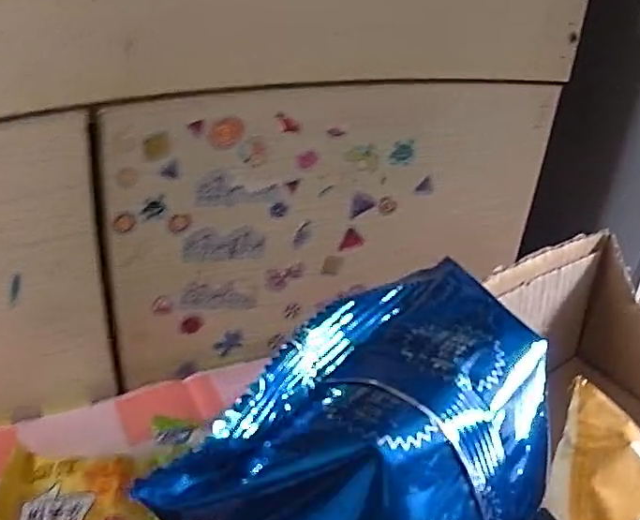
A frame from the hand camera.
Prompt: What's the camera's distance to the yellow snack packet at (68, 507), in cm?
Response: 27cm.

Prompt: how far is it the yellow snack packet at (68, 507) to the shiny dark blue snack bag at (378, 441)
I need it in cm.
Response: 22cm.

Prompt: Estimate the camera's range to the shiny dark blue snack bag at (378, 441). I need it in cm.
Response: 10cm.

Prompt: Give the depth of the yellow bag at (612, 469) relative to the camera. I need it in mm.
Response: 229mm.

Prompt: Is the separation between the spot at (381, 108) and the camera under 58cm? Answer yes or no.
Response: Yes.

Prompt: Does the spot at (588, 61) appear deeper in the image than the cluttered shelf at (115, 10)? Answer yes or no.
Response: Yes.

